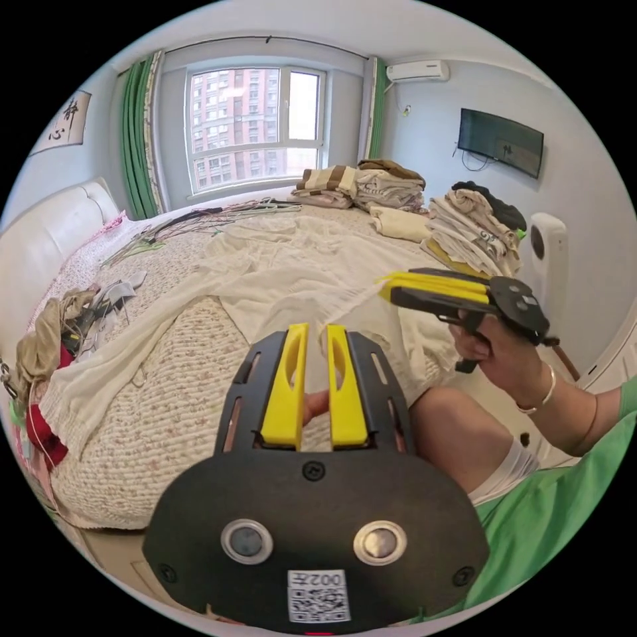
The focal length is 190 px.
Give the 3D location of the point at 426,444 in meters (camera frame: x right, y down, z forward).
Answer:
(0.175, 0.200, 0.248)

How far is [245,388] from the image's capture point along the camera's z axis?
7.6 centimetres

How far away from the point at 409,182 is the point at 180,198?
2152mm

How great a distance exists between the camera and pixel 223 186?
1591mm

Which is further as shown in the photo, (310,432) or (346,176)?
(346,176)

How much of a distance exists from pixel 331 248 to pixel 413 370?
37.4cm

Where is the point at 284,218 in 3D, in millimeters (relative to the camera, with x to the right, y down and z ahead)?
(-152, -431, 684)

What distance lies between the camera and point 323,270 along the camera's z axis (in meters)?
0.407

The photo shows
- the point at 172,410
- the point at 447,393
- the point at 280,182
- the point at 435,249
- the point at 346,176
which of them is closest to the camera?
the point at 172,410

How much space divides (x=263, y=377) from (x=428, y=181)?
2573mm

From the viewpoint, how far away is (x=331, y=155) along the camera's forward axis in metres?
1.864

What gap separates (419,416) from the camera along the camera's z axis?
278mm

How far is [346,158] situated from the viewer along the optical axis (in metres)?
1.956

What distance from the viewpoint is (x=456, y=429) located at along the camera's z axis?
22.4cm

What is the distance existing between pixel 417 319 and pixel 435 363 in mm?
85

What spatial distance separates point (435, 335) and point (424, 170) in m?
2.415

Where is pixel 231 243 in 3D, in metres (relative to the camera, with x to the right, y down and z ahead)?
(-0.261, -0.236, 0.477)

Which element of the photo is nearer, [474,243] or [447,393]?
[447,393]

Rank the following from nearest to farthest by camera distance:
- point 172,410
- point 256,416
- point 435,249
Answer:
point 256,416 → point 172,410 → point 435,249

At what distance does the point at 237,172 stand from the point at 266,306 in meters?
2.354

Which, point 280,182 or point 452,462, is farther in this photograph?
point 280,182

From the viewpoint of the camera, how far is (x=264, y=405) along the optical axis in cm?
7.1

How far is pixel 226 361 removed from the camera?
252mm
